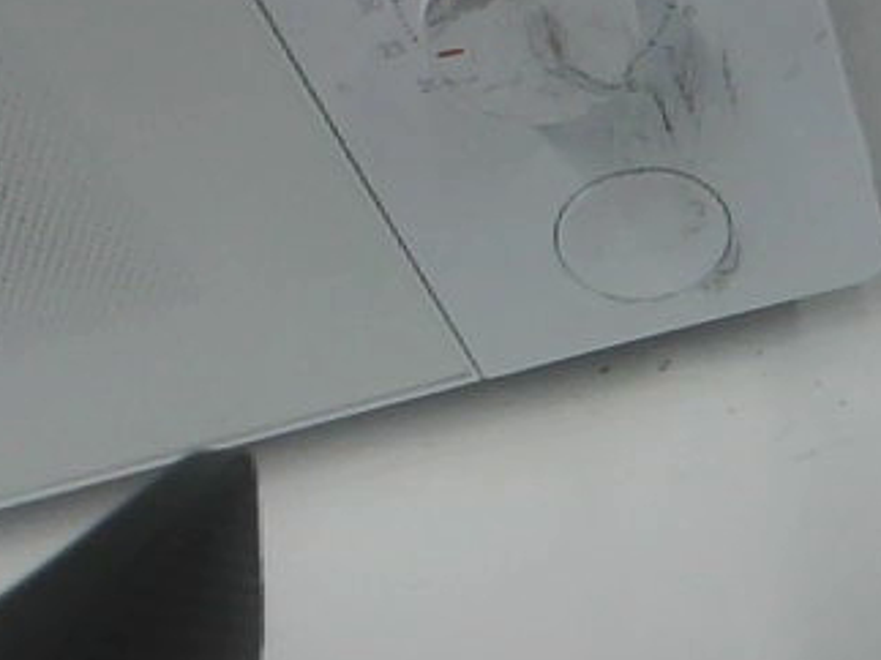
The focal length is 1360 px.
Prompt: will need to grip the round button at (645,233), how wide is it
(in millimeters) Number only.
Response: 35

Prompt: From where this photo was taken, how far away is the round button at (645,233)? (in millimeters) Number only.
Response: 270

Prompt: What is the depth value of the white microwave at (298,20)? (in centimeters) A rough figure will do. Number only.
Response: 24

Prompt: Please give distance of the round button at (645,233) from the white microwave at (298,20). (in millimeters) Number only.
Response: 79

